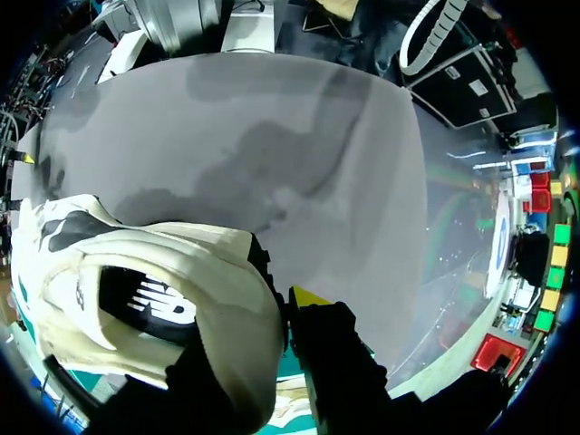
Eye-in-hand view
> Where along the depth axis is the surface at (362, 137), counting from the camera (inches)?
about 14.9 in
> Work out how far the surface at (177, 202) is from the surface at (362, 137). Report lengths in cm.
about 40.4 cm
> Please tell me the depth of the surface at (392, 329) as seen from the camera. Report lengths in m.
about 0.429 m
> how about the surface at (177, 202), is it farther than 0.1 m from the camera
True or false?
true
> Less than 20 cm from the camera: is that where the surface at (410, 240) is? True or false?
false
